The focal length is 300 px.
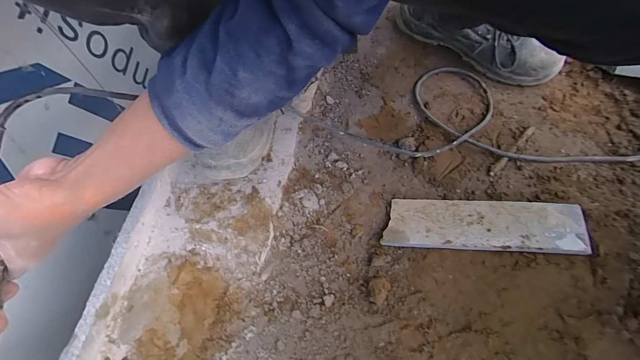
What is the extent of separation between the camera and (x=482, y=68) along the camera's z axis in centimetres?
55.7

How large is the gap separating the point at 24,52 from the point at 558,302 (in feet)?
2.540

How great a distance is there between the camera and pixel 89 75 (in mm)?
500

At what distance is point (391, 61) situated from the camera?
0.573 meters

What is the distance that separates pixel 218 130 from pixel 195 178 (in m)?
0.224

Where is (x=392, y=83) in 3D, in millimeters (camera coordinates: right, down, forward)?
(135, -181, 562)

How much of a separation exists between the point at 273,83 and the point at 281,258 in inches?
10.04

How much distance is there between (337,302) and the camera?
0.391m

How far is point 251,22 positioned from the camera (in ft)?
0.646

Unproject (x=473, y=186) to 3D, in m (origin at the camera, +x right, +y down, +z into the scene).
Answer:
(0.241, 0.010, 0.471)

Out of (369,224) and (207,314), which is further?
(369,224)

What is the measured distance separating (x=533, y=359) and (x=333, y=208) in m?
0.303

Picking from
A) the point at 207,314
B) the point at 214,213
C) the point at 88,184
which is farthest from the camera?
the point at 214,213

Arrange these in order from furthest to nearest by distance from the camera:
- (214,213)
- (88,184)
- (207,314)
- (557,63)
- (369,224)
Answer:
(557,63) → (369,224) → (214,213) → (207,314) → (88,184)

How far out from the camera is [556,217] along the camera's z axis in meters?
0.407

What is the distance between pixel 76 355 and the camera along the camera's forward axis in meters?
0.316

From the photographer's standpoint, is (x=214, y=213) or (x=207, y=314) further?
(x=214, y=213)

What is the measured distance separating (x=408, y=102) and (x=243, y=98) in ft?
1.330

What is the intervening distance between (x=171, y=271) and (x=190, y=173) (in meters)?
0.134

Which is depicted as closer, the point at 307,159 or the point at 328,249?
the point at 328,249

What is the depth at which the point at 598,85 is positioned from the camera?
56.0 cm

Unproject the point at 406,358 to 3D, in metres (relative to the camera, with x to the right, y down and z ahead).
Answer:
(0.105, 0.218, 0.368)

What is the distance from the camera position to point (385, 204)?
0.455 m
